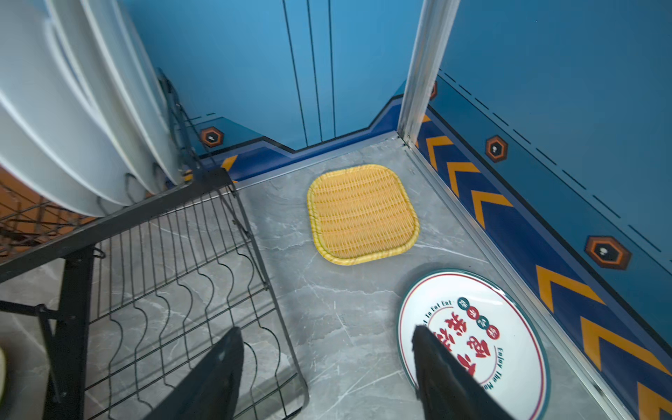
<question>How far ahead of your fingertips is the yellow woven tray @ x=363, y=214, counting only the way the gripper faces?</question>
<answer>~0.36 metres</answer>
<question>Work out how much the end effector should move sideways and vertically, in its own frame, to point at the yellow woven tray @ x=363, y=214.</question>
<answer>right: 0.07 metres, then down: 0.14 metres</answer>
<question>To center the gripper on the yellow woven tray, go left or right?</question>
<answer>right</answer>
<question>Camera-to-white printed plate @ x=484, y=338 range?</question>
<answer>~0.35 metres</answer>
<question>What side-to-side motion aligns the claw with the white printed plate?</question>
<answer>right: 0.23 metres</answer>
